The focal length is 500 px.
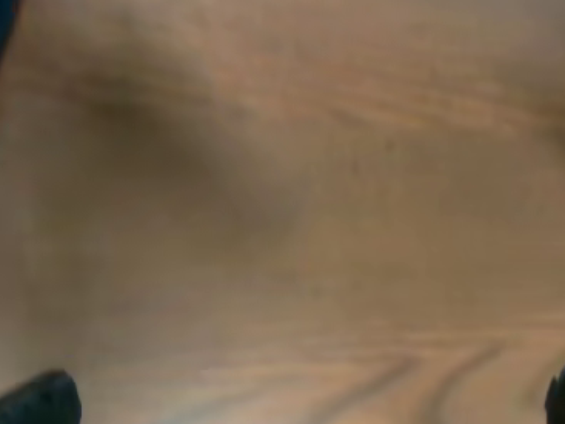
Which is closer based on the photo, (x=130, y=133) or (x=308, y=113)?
(x=130, y=133)

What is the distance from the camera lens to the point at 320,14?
40.5cm

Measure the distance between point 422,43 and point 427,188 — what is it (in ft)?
0.445

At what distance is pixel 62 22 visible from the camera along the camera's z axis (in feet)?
1.091

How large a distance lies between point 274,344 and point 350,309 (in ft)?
0.195

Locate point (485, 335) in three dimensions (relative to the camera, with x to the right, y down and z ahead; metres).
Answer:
(0.157, 0.095, 0.374)

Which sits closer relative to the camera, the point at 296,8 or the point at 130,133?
the point at 130,133

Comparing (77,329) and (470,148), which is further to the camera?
(470,148)

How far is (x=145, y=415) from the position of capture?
0.286 m

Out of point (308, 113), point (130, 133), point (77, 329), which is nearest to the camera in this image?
point (77, 329)

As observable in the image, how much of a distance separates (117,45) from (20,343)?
0.195 meters

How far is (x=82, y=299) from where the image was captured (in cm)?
29.3

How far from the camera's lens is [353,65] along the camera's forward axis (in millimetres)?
401

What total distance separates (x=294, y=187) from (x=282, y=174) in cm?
1.2

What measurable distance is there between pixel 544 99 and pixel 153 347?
41.5cm

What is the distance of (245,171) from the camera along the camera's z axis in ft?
1.137

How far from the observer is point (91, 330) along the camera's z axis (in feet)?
0.950

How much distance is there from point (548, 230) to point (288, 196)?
0.796 ft

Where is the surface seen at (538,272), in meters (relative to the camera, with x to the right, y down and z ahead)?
(0.216, 0.051, 0.408)

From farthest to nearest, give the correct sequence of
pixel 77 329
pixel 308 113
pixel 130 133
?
pixel 308 113 → pixel 130 133 → pixel 77 329

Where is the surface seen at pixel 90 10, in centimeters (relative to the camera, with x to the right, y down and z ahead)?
(-12.7, -13.4, 34.1)

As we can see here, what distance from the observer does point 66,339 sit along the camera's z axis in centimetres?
28.4

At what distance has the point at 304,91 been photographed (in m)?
0.379
